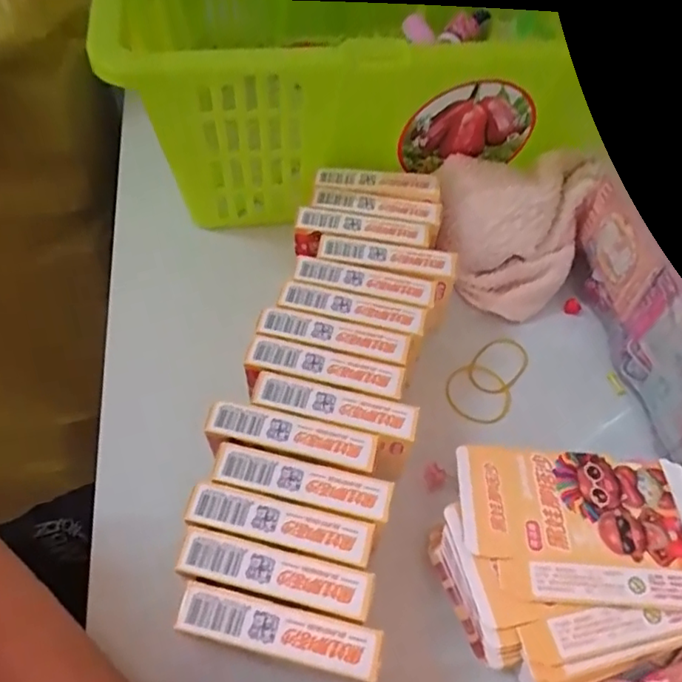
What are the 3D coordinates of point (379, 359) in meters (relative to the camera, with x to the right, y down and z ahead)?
(0.022, 0.011, 0.331)

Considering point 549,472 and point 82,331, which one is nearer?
point 549,472

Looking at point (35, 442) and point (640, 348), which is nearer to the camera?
point (640, 348)

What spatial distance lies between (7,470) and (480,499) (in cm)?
68.1

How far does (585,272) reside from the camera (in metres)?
0.443

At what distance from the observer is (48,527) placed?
40.0cm

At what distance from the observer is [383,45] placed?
1.193 ft

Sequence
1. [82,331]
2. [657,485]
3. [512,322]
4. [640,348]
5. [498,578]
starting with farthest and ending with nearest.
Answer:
1. [82,331]
2. [512,322]
3. [640,348]
4. [657,485]
5. [498,578]

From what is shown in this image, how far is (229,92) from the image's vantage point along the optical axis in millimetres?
341

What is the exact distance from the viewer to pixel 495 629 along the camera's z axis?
0.911ft

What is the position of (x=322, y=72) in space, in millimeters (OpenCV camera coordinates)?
(-11, -159, 347)

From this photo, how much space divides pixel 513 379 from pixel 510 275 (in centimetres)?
7.8

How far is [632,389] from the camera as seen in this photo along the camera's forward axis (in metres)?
0.399

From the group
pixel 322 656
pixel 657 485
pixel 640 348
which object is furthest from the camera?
pixel 640 348

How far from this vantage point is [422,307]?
35.3 centimetres

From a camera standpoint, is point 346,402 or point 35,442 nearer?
point 346,402

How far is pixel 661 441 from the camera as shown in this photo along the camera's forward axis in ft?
1.216

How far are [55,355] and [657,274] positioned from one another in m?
0.634

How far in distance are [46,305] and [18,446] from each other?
0.718ft

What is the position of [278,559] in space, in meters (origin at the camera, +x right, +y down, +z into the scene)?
(-0.029, 0.100, 0.268)

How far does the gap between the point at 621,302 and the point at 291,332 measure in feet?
0.752

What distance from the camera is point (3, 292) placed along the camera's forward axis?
2.007ft

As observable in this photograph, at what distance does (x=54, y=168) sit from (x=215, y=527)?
15.04 inches
